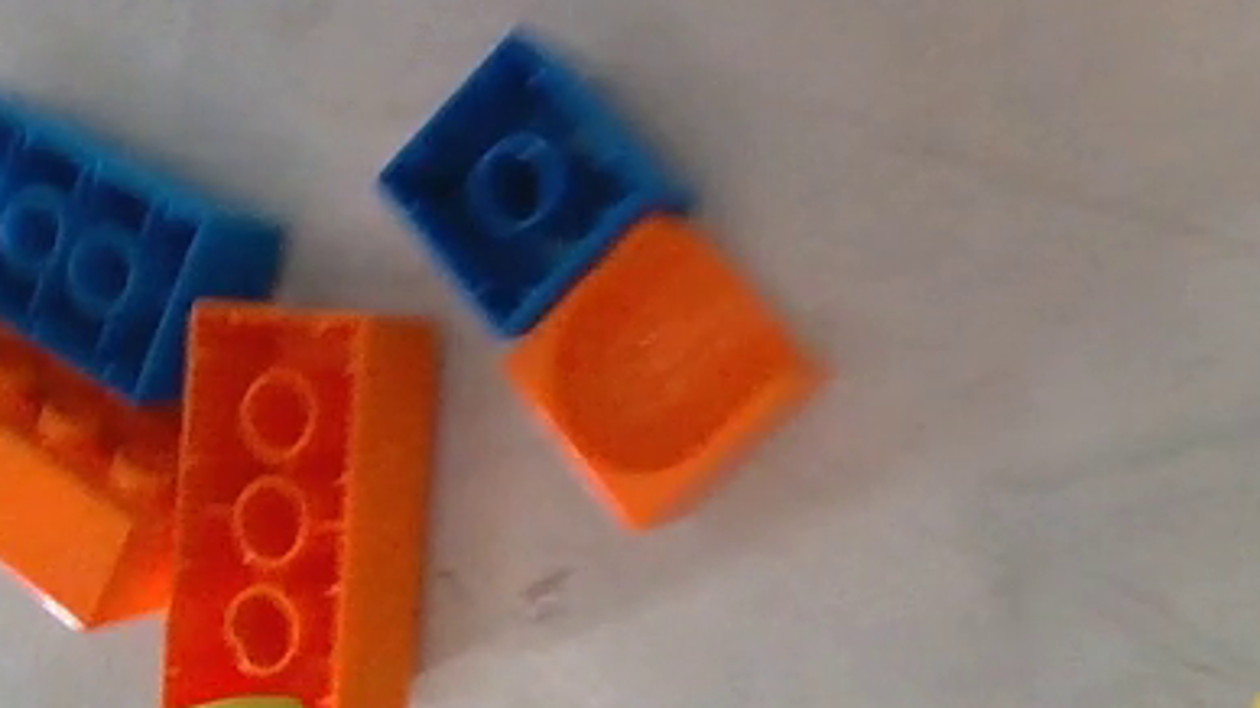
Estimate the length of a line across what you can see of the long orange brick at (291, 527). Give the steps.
Physical span ≈ 3.7 cm
Opposite edges: (177, 519), (426, 538)
Span in the image = sqrt((426 - 177)^2 + (538 - 519)^2) = 250 px
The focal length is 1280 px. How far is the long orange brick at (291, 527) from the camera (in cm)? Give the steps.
Depth = focal length * physical span / span in the image = 1280 * 3.7 / 250 = 18.9 cm
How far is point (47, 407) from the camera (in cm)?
19.8
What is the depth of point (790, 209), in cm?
18.9
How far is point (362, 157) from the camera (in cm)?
21.3
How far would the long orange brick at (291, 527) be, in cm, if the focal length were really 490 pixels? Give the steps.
Depth = focal length * physical span / span in the image = 490 * 3.7 / 250 = 7.3 cm
